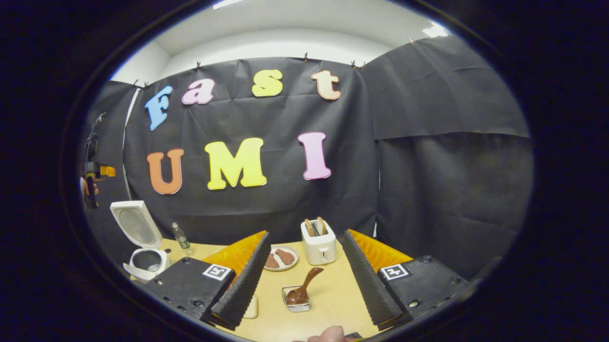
What's the range from the camera to the spot at pixel (196, 90)? Use mm. Answer in a sentence.
The picture puts the spot at pixel (196, 90) at a depth of 660 millimeters.
Give me the depth of the spot at pixel (380, 171). Use mm. Answer in a sentence.
From the lens, the spot at pixel (380, 171) is about 934 millimeters away.
which one closer to camera, the spot at pixel (329, 147) or the spot at pixel (430, 152)? Answer in a sentence.
Of the two, the spot at pixel (329, 147) and the spot at pixel (430, 152), the one nearest the camera is the spot at pixel (430, 152).
Tell me the distance between the camera and the spot at pixel (226, 165). Use mm. Answer in a sentence.
The depth of the spot at pixel (226, 165) is 778 millimeters.
Is the spot at pixel (190, 162) or is the spot at pixel (366, 226) the farther one from the camera? Answer in a sentence.
Comparing the spot at pixel (366, 226) and the spot at pixel (190, 162), the more distant object is the spot at pixel (366, 226).
How much is the distance from the spot at pixel (366, 226) to the spot at pixel (329, 147)? Use mm. Answer in a sentence.
The spot at pixel (366, 226) and the spot at pixel (329, 147) are 669 millimeters apart.
